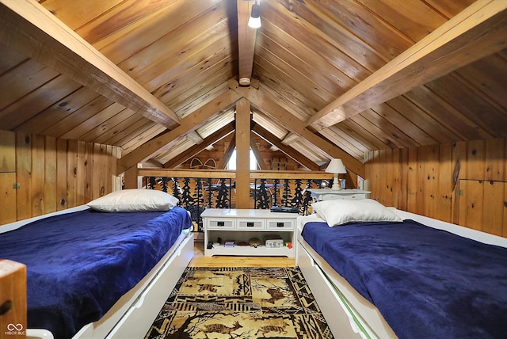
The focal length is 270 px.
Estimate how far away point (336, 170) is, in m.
3.191
